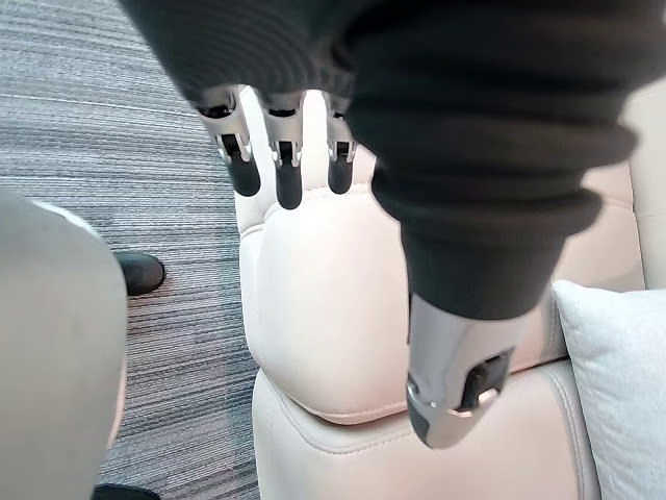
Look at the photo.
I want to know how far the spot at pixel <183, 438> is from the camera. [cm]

54.6

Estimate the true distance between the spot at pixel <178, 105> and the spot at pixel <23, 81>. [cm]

22.0

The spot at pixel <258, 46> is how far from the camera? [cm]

6.0

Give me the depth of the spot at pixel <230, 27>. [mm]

56

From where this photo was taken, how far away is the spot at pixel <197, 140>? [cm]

59.1

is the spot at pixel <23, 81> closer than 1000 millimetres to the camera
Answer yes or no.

Yes.

